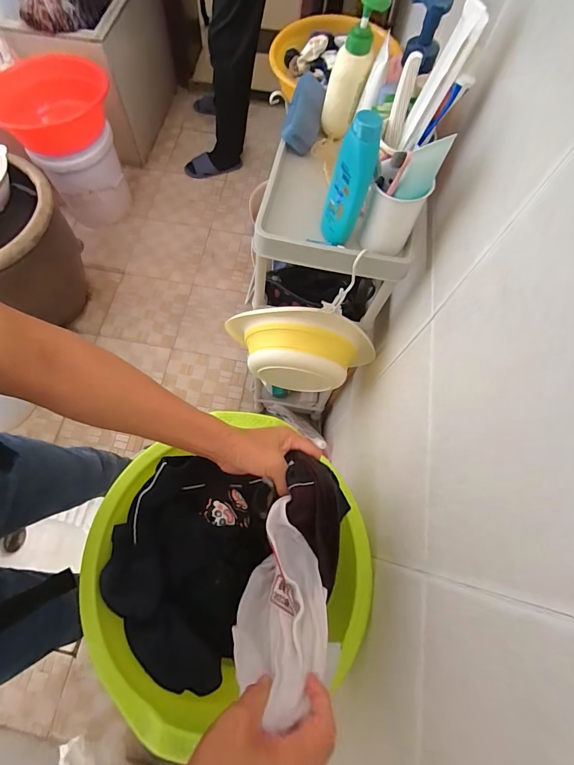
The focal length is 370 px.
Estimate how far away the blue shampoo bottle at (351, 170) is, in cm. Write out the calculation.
Edge pixels: (372, 109), (334, 246)
Actual size ~ 17.8 cm
Size in pixels = sqrt((372 - 334)**2 + (246 - 109)**2) = 142 px
Distance from the camera = focal length * actual size / size in pixels = 370 * 17.8 / 142 = 46.4 cm
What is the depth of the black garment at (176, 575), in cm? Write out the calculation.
Edge pixels: (242, 475), (164, 689)
Actual size ~ 36.7 cm
Size in pixels = sqrt((242 - 164)**2 + (689 - 475)**2) = 228 px
Distance from the camera = focal length * actual size / size in pixels = 370 * 36.7 / 228 = 59.6 cm
